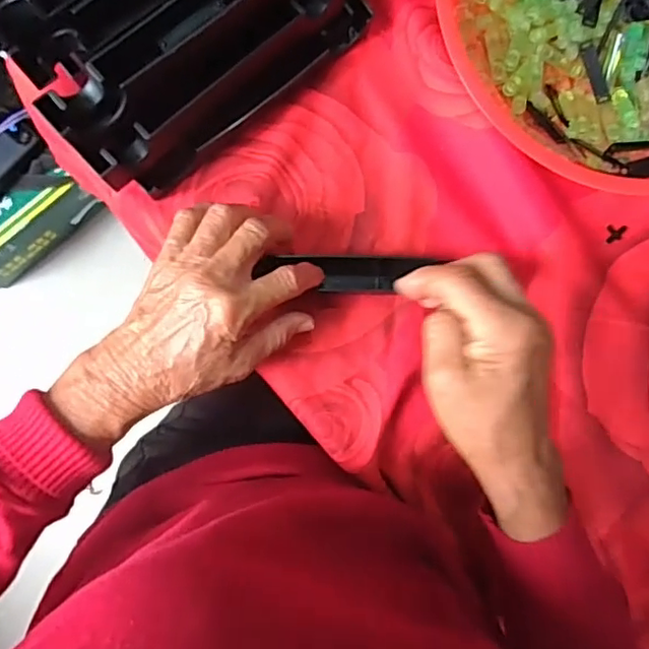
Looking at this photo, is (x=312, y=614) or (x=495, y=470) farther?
(x=495, y=470)

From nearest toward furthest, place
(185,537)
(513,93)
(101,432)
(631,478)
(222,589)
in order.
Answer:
(222,589) < (185,537) < (101,432) < (513,93) < (631,478)

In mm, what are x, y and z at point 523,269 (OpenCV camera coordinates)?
(144, -40, 419)

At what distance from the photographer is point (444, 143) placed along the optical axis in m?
0.41

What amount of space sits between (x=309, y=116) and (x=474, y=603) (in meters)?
0.33

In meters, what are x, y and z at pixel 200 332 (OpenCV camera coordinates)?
(-0.065, 0.003, 0.322)

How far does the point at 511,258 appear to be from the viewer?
0.42 meters

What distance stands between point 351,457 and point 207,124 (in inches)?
9.34

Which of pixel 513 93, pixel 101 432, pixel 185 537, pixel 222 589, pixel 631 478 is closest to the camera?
pixel 222 589

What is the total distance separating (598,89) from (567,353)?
191mm

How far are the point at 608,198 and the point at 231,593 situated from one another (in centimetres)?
36.5

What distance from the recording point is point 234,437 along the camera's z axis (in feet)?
1.58

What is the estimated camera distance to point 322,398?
0.41 meters

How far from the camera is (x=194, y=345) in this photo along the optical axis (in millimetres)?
324

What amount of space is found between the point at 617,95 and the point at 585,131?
36 millimetres

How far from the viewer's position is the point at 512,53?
1.290ft

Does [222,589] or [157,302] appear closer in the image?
[222,589]

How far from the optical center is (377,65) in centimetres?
42.0

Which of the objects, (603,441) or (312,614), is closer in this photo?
(312,614)

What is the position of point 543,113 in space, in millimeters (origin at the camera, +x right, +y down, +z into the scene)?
(155, -149, 401)

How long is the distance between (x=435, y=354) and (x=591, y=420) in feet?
0.57

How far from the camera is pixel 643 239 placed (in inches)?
16.57

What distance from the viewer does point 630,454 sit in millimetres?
421
